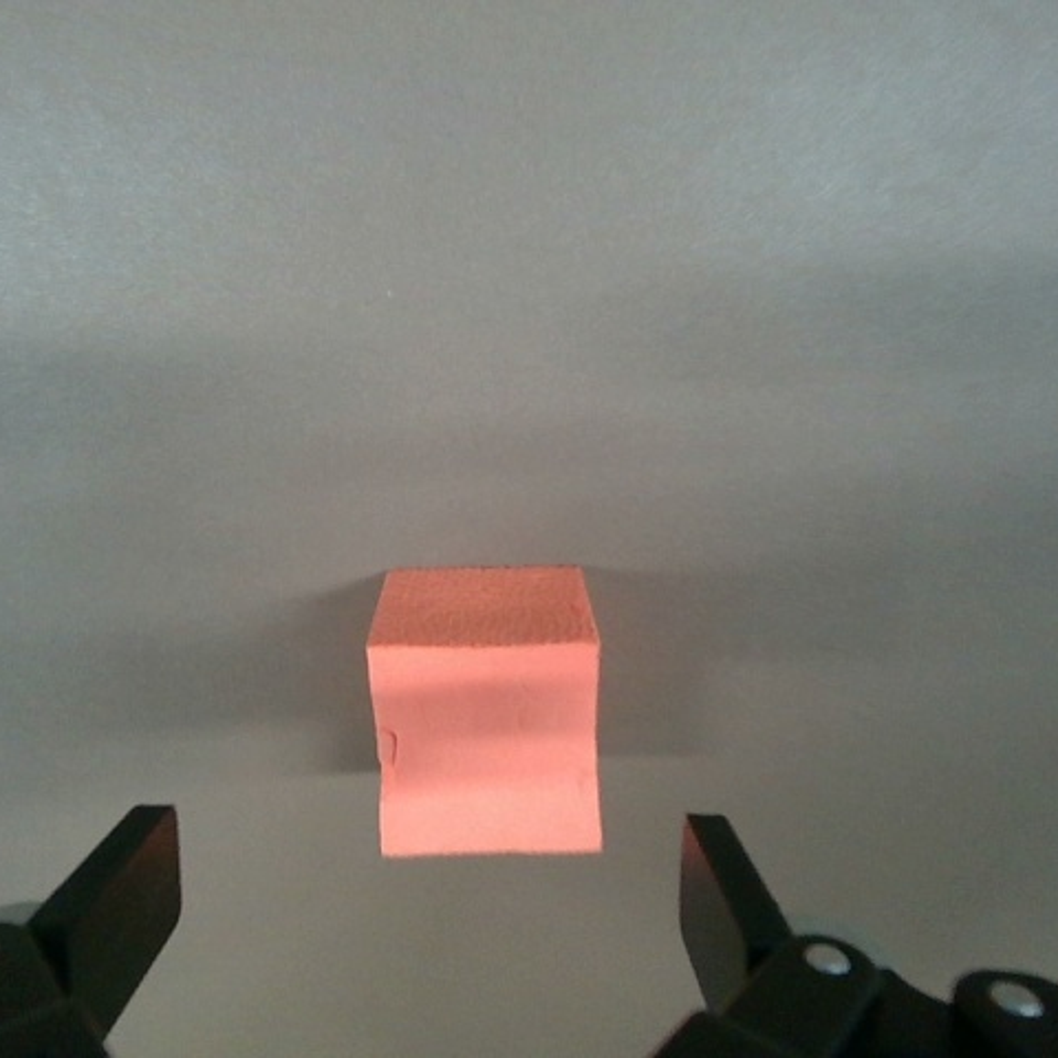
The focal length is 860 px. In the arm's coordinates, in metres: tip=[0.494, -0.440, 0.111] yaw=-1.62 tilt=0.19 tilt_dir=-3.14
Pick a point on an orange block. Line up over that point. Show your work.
Orange block: at (488, 706)
Where the gripper would land: (441, 725)
Offset right in the image ≈ 0.012 m
Offset up in the image ≈ 0.006 m
Image right, in the arm's axes = (cos(yaw), sin(yaw)) = (cos(-1.62), sin(-1.62)) = (-0.049, -0.999)
Image up, in the arm's axes = (-sin(yaw), cos(yaw)) = (0.999, -0.049)
Move = offset right * image right + offset up * image up = 0.012 * (-0.049, -0.999) + 0.006 * (0.999, -0.049) = (0.005, -0.012) m
Target = tip + move = (0.494, -0.440) + (0.005, -0.012) = (0.499, -0.452) m
Distance to move = sqrt(0.005^2 + (-0.012)^2) = 0.013 m
Lined up before moving (within 0.02 m)? 0.013 < 0.02, so yes
